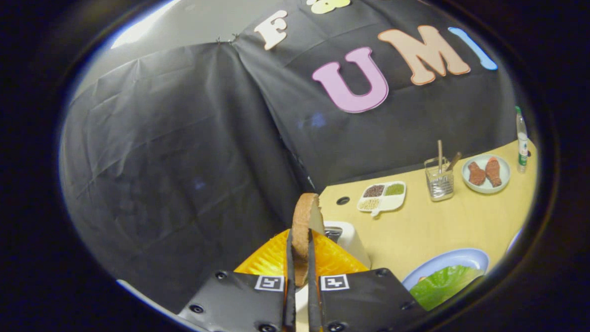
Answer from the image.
| the orange ridged plate @ (274, 259) compared to the white toaster @ (347, 239), nearer | orange ridged plate |
| the pale wooden table @ (428, 226) compared to the white divided dish @ (382, 196), nearer | pale wooden table |
| the spot at pixel (412, 120) compared to the spot at pixel (344, 101), nearer | spot at pixel (412, 120) |
| the spot at pixel (335, 78) compared to the spot at pixel (369, 54), nearer | spot at pixel (369, 54) |
| the spot at pixel (374, 67) depth value (centimeters) | 52 |
| measured distance the orange ridged plate @ (274, 259) to the white divided dish @ (382, 196) (centimeters) | 50 |
| depth reading for the spot at pixel (251, 187) (centimeters) | 75 |
